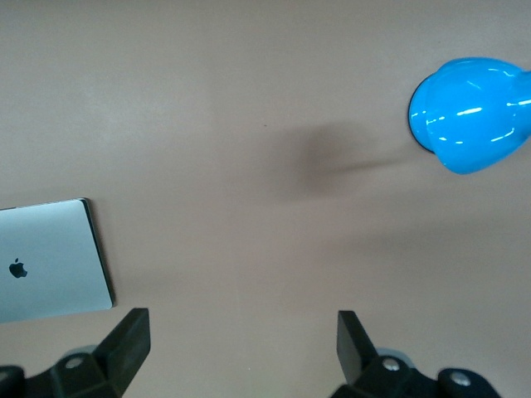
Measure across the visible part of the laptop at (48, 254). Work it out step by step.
Real size ≈ 21.2 cm
Opposite edges: (42, 204), (57, 315)
Size in the image = √((57 - 42)² + (315 - 204)²) = 112 px
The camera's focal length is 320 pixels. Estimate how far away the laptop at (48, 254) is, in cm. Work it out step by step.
Depth = focal length × real size / size in the image = 320 × 21.2 / 112 = 60.6 cm
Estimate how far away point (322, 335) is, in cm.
61.3
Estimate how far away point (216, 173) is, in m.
0.556
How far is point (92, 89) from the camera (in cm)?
53.1
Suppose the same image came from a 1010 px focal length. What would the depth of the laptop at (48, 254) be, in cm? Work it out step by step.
Depth = focal length × real size / size in the image = 1010 × 21.2 / 112 = 191.2 cm
